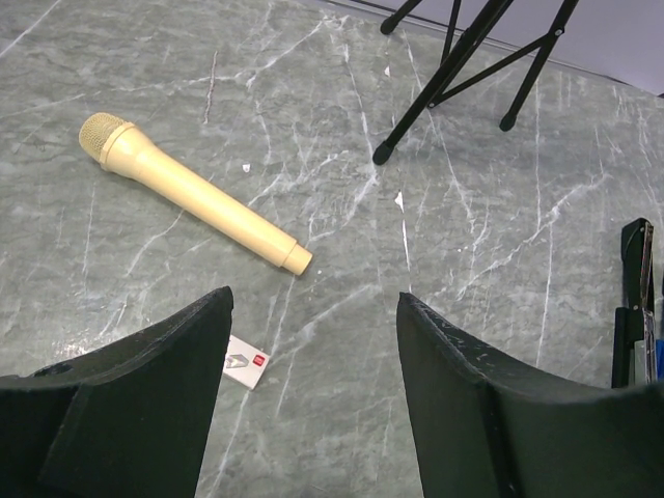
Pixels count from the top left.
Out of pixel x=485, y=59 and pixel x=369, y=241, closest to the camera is pixel x=369, y=241.
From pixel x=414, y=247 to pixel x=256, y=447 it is 25.8cm.
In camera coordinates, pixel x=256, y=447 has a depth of 33.9cm.
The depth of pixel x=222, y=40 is 48.1cm.
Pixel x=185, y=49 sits 46.1cm from the camera.
